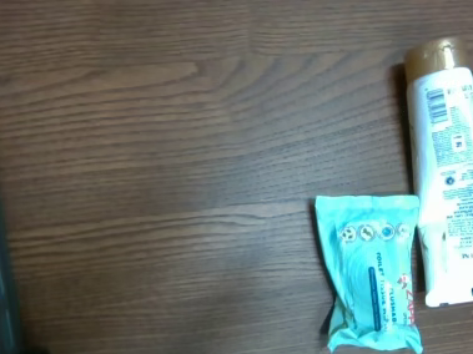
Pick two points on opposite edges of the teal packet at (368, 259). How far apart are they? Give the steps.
Real span ~ 12.1 cm
Edges: (367, 196), (371, 348)
Span in pixels = sqrt((371 - 367)**2 + (348 - 196)**2) = 152 px
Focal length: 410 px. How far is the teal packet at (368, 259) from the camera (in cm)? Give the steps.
Depth = focal length * real span / span in pixels = 410 * 12.1 / 152 = 32.6 cm
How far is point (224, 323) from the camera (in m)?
0.332
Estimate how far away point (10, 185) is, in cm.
31.5
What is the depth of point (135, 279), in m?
0.324
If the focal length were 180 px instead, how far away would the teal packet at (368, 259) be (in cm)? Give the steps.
Depth = focal length * real span / span in pixels = 180 * 12.1 / 152 = 14.3 cm
